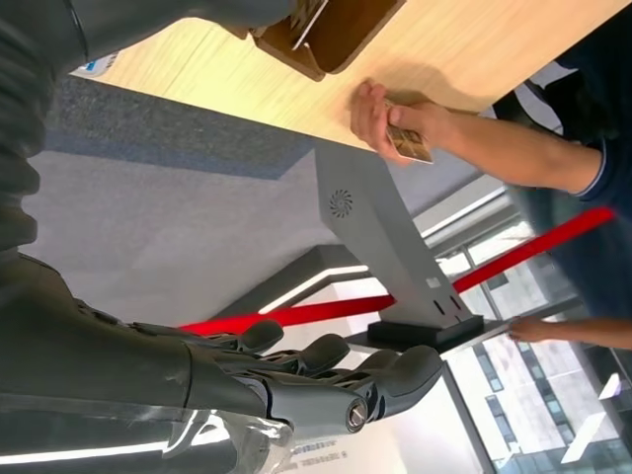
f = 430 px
lens-to-small brownish card at <410, 145> distance (metres) = 0.41
the spot at <526, 294> observed depth (metres) = 3.63
camera depth of the spot at <284, 203> (metres) = 2.55
farther from lens, the spot at <369, 188> or the spot at <549, 400> = spot at <549, 400>
